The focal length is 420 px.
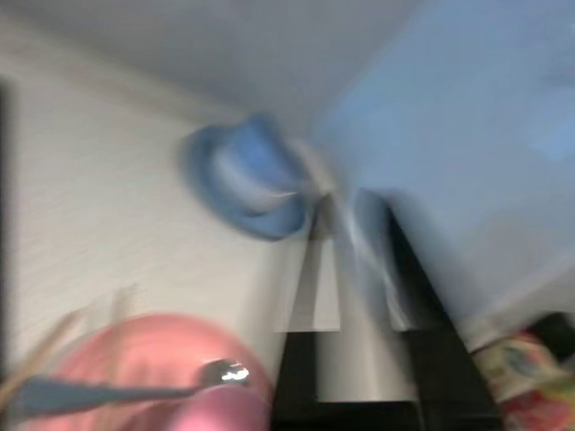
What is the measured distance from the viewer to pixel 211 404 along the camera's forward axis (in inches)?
11.77

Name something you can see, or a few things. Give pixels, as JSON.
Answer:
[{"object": "blue plate", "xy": [274, 225]}, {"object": "metal spoon", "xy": [118, 394]}, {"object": "pink bowl", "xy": [163, 382]}]

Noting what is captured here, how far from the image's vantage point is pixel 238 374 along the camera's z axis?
13.98 inches

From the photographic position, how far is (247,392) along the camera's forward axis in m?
0.30

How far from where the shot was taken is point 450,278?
1.664ft

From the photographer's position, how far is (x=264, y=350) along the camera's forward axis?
39.9 centimetres

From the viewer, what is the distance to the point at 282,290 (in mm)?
477

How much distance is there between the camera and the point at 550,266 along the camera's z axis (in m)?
0.43

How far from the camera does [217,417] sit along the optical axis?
0.30 metres
